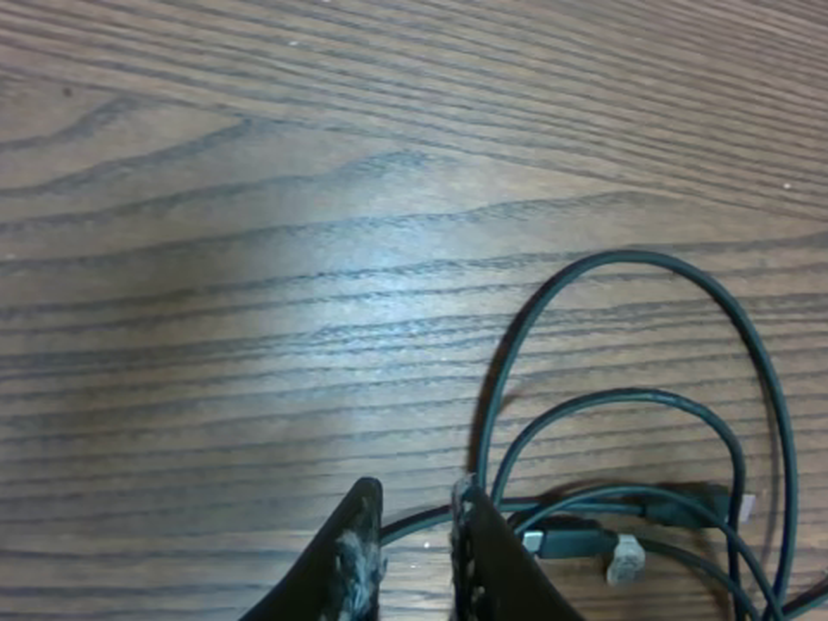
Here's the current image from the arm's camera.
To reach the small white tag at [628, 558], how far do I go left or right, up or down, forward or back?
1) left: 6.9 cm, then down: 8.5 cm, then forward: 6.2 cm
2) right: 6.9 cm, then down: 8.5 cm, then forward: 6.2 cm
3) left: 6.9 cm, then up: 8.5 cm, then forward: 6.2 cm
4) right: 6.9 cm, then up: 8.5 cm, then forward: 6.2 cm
2
